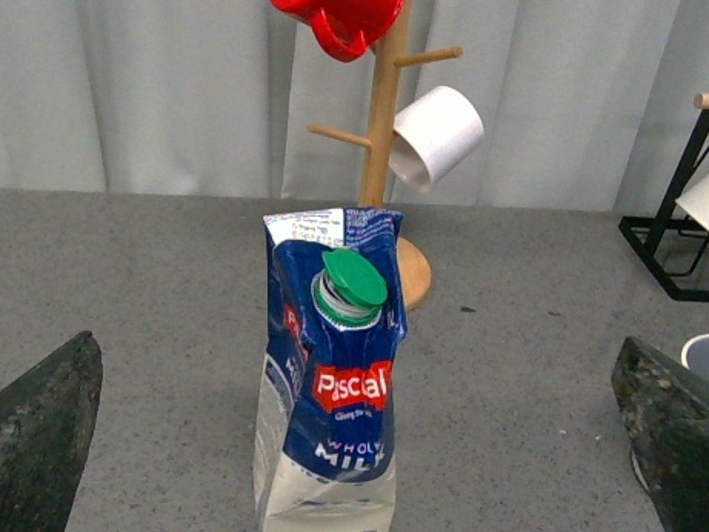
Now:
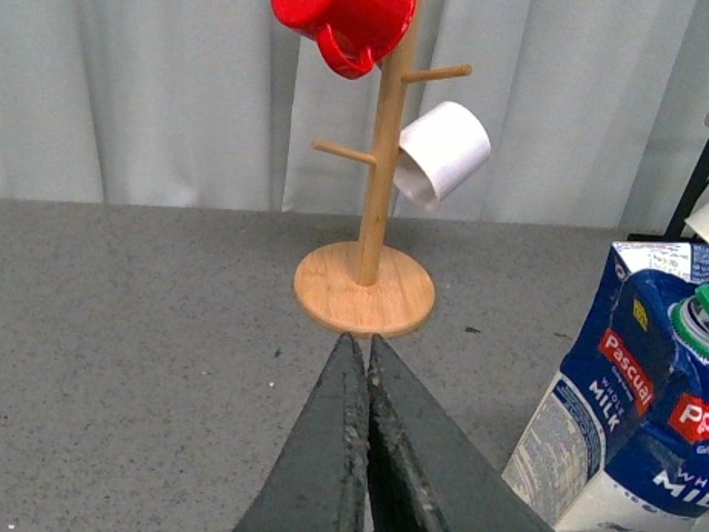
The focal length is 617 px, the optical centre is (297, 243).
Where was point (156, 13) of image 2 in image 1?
[155, 3]
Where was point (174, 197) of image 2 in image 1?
[175, 185]
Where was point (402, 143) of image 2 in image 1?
[396, 127]
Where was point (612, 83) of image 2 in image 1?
[604, 68]
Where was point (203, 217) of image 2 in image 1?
[204, 205]
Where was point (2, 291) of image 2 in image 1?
[8, 277]
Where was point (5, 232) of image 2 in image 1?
[10, 221]
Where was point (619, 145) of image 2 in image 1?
[611, 129]
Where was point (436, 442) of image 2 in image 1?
on the gripper
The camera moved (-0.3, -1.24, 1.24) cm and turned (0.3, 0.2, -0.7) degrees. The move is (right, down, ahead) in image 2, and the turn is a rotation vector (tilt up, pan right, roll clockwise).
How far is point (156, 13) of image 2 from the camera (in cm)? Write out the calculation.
Match in image 1: (155, 3)
Lens distortion: small
Corrected for the turn = (155, 3) rotated by (-0.3, -0.2, 0.7) degrees = (156, 5)
Parallax in y = 5 - 13 = -8 px, too small to triangulate
Depth by eye: about 56.9 cm
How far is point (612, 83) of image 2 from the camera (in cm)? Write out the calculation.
Match in image 1: (604, 68)
Lens distortion: small
Corrected for the turn = (604, 68) rotated by (-0.3, -0.2, 0.7) degrees = (603, 76)
Parallax in x = 603 - 612 = -9 px, too small to triangulate
Depth by eye: about 61.2 cm
